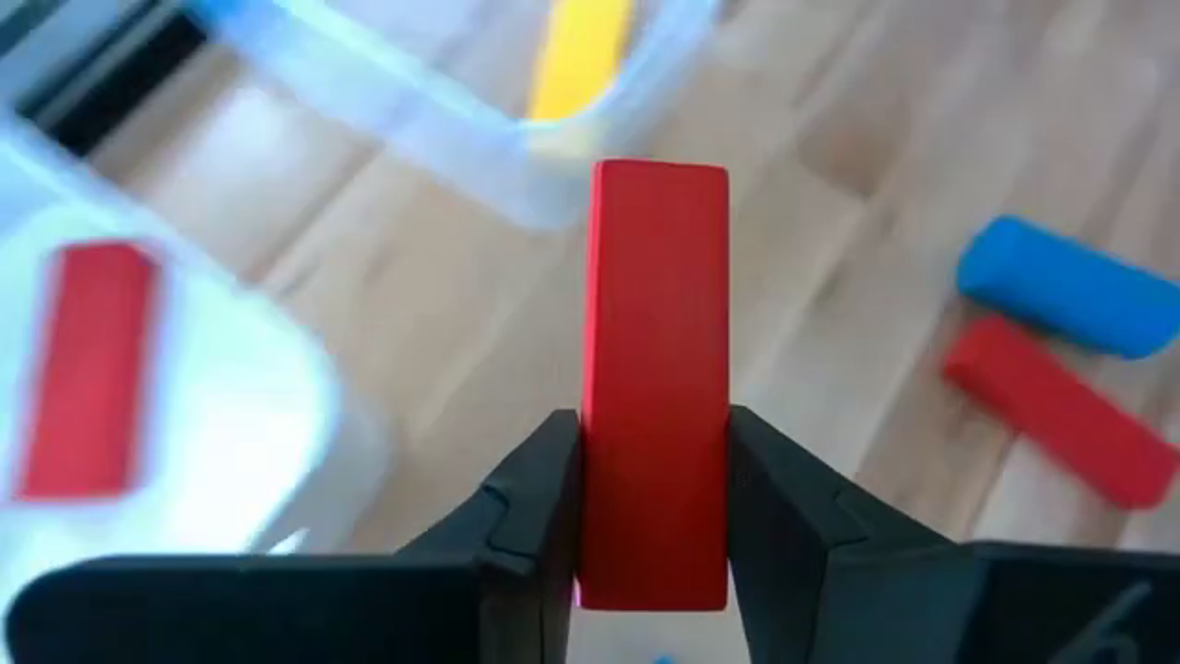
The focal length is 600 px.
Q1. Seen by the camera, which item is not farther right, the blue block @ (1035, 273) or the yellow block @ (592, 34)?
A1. the yellow block

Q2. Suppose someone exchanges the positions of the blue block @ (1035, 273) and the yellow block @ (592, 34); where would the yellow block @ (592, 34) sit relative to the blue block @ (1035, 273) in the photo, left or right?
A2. right

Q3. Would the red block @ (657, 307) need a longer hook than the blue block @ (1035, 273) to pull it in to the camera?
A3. no

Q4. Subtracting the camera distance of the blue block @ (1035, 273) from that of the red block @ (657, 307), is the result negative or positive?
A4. negative

